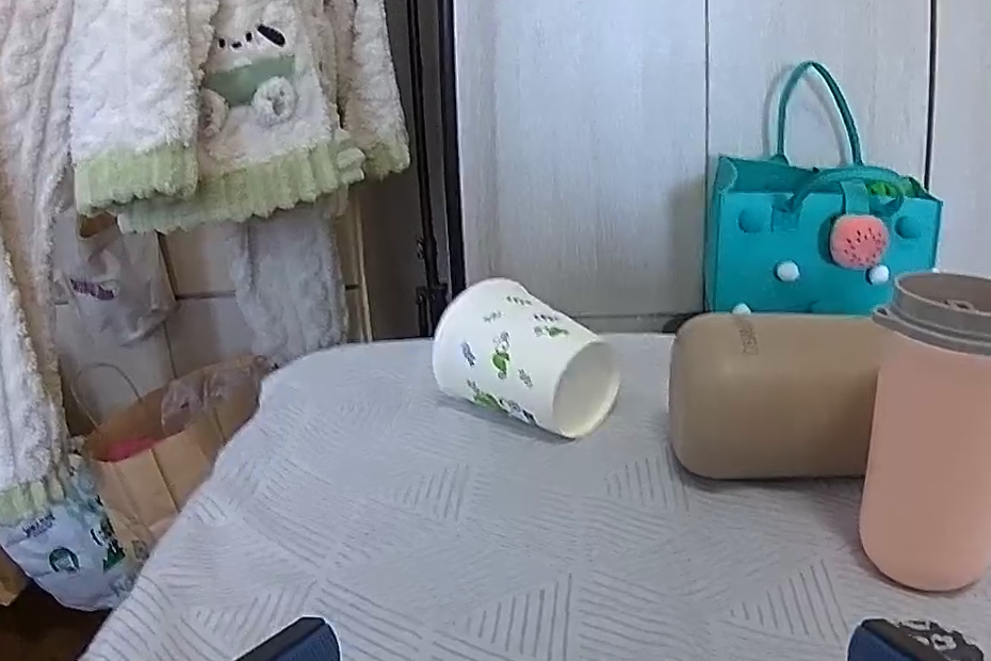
**Question:** Which direction, right or left, should a viewer glance to move from the tan cup at (x=773, y=410) over to the white printed paper cup at (x=524, y=372) in this picture?
**Answer:** left

**Question:** Were the wrist camera rolled upside down about its lens axis, would the tan cup at (x=773, y=410) show up to the left or right of the white printed paper cup at (x=524, y=372)?
**Answer:** left

